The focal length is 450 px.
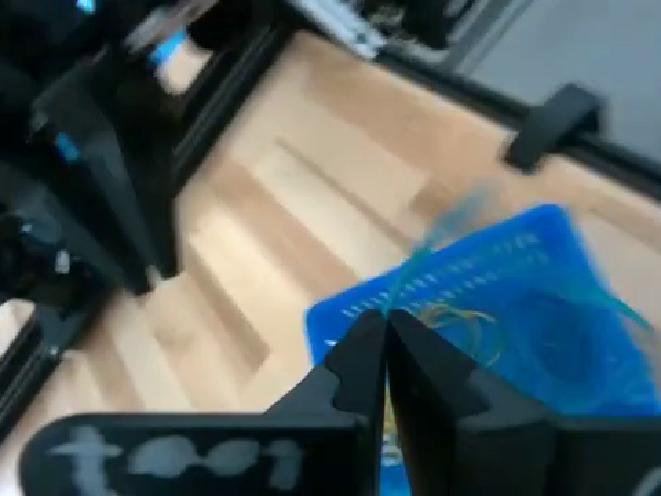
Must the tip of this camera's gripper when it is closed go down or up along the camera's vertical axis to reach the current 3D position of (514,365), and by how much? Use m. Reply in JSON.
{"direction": "down", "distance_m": 0.046}

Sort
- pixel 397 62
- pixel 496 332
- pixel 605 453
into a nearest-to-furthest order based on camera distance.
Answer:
pixel 605 453 < pixel 496 332 < pixel 397 62

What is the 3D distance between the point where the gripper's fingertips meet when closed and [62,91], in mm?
135

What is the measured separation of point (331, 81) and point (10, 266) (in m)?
0.33

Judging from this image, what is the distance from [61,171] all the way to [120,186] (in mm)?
36

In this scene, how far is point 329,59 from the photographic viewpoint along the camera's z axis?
41.3cm

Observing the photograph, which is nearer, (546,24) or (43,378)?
(43,378)

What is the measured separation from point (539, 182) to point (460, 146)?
0.204 feet

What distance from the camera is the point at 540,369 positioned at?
0.780 ft

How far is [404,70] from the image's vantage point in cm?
36.0

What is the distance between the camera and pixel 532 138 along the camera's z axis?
0.902 feet

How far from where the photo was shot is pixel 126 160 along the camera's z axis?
0.546 feet

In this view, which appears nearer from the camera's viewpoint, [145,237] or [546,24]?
[145,237]

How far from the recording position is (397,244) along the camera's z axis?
315mm

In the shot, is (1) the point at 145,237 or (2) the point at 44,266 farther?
(2) the point at 44,266

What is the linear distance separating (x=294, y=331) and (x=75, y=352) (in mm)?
302

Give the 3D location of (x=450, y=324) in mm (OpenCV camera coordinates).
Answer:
(75, 47, 272)

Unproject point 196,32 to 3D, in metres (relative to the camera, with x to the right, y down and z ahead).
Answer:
(-0.056, -0.091, 0.190)

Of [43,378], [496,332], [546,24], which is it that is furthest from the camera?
[546,24]

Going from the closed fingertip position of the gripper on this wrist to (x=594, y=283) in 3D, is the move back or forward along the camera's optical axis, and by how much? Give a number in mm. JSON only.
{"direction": "forward", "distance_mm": 83}

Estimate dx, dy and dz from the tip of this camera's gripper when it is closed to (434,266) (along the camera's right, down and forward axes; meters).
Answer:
(0.042, -0.010, 0.132)

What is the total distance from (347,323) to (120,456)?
24.4cm

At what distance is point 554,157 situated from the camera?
0.27 m

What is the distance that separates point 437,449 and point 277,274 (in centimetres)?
30.8

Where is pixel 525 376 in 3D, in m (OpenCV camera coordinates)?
(0.108, 0.071, 0.241)

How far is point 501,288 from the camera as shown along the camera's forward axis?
262mm

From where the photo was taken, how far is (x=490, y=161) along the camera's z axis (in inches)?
11.59
